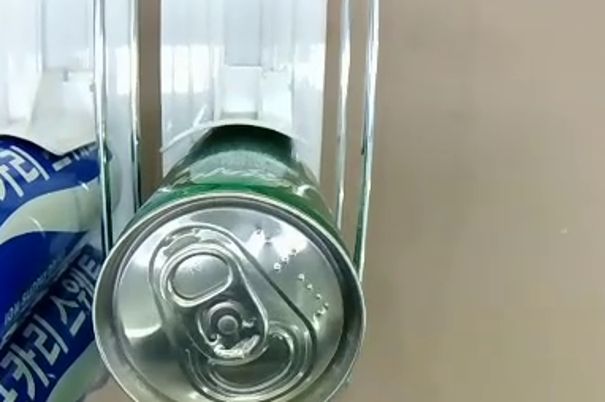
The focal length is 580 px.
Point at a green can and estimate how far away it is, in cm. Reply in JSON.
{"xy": [230, 312], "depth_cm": 10.6}
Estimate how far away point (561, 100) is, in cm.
22.4
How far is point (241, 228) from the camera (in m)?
0.102
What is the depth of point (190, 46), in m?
0.212
